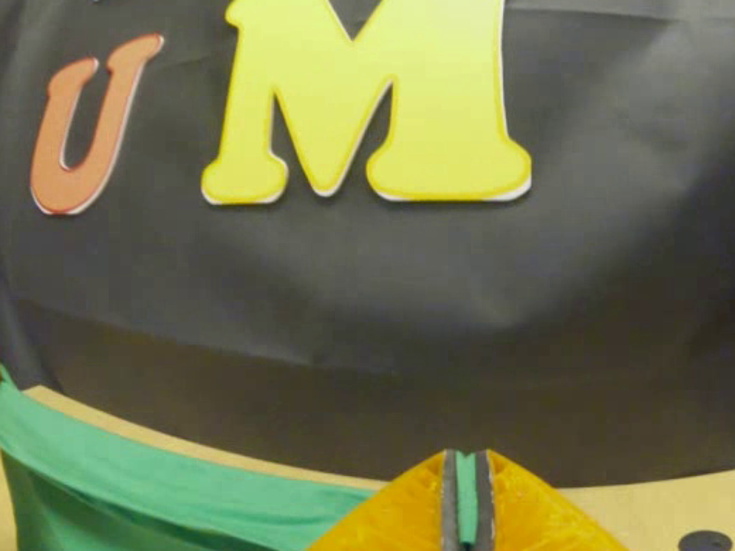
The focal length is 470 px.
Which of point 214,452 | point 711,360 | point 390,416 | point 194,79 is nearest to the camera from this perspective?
point 711,360

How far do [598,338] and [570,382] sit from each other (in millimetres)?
55

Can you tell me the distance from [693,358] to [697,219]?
14.8 cm

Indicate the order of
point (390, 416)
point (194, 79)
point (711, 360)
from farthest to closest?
1. point (194, 79)
2. point (390, 416)
3. point (711, 360)

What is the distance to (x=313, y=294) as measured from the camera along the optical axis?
0.42 meters

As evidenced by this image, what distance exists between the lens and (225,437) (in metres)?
0.52

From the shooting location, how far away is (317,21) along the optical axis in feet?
1.37

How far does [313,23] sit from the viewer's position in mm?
418

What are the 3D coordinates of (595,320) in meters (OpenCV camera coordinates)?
(0.188, 0.045, 0.341)

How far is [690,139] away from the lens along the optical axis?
28.3 centimetres

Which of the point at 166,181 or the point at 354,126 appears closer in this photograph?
the point at 354,126

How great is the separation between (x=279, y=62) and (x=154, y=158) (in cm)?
19.9

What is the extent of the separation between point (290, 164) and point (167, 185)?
6.73 inches

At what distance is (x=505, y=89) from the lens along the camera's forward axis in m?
0.35

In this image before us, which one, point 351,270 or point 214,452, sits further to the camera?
point 214,452

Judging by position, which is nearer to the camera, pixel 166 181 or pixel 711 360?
pixel 711 360

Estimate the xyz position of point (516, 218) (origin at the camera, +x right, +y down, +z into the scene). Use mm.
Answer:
(120, -53, 350)

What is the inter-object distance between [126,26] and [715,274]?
87.6cm

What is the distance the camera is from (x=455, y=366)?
390mm

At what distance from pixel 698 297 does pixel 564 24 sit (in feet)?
1.01

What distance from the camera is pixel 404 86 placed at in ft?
1.25

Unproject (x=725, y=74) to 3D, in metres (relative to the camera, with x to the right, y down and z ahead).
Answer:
(0.295, -0.199, 0.259)

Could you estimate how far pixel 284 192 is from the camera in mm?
427
